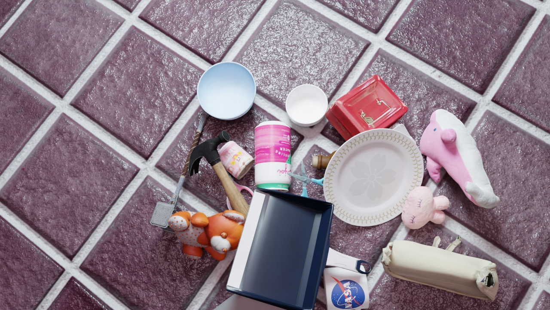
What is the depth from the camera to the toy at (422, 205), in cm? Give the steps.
Edge pixels: (403, 206), (448, 206)
True size parallel to the image plane ≈ 10.6 cm
Size in pixels = 448 - 403 = 45 px
Focal length ≈ 390 px
Depth = focal length · true size / size in pixels = 390 · 10.6 / 45 = 91.9 cm
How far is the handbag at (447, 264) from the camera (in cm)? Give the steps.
Edge pixels: (382, 248), (498, 278)
True size parallel to the image plane ≈ 25.6 cm
Size in pixels = √((498 - 382)² + (278 - 248)²) = 120 px
Depth = focal length · true size / size in pixels = 390 · 25.6 / 120 = 83.2 cm
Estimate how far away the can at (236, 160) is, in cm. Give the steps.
Edge pixels: (220, 147), (248, 171)
True size parallel to the image plane ≈ 9.0 cm
Size in pixels = √((248 - 220)² + (171 - 147)²) = 37 px
Depth = focal length · true size / size in pixels = 390 · 9.0 / 37 = 94.9 cm
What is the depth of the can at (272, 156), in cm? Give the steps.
Edge pixels: (272, 120), (272, 189)
True size parallel to the image plane ≈ 16.7 cm
Size in pixels = 189 - 120 = 69 px
Depth = focal length · true size / size in pixels = 390 · 16.7 / 69 = 94.4 cm
